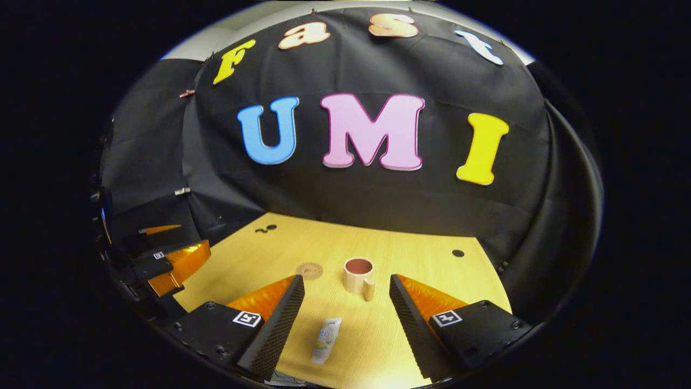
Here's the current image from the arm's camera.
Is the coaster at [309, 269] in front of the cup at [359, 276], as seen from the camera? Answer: No
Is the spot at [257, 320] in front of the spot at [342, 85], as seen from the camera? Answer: Yes
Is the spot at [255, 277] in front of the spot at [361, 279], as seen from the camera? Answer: No
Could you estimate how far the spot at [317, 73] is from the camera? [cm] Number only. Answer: 47.8
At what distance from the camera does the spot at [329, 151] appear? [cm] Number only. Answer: 62.1
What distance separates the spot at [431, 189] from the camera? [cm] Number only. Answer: 57.9
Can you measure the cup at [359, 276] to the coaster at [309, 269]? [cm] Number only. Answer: 21.6
